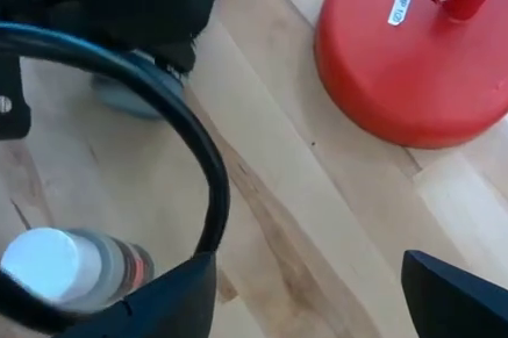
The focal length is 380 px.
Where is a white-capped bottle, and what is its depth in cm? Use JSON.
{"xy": [58, 265], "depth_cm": 13.1}
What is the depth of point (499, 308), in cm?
7.0
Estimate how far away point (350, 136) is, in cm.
25.3
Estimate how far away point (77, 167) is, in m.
0.237
